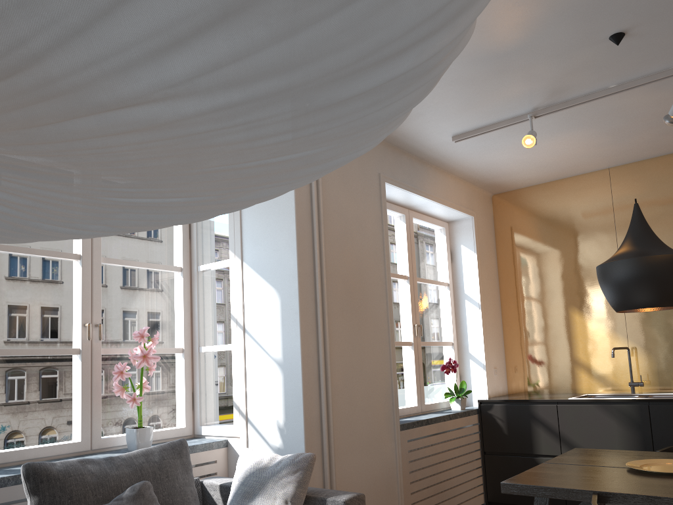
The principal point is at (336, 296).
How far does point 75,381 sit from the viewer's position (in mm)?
30809

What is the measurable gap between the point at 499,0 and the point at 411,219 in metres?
2.34

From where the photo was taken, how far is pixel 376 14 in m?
0.49

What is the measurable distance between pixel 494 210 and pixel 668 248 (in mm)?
2991

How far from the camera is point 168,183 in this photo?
721mm

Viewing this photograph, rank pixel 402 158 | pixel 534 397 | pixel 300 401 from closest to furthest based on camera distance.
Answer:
pixel 300 401 → pixel 402 158 → pixel 534 397

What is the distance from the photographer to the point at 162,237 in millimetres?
52071

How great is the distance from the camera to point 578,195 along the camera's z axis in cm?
511

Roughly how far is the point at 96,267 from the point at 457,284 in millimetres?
3137

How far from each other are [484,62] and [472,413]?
9.12ft

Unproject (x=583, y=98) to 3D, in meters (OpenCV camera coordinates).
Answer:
(1.51, -1.21, 3.56)

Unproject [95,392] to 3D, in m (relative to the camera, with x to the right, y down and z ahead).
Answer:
(-1.35, 0.54, 3.25)

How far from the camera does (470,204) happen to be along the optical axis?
17.1ft

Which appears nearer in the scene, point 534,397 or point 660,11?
point 660,11

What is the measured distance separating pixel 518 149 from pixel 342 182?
158cm

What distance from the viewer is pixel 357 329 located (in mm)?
3657

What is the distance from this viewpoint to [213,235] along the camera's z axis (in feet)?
170

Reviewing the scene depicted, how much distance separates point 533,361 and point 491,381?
47cm

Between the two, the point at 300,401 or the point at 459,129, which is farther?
the point at 459,129

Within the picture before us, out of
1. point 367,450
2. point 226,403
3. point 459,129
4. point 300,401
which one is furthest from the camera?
point 226,403

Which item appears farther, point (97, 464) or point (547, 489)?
point (97, 464)

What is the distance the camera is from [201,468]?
3371 millimetres

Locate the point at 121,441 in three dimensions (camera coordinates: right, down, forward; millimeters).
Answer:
(-1233, 834, 3339)
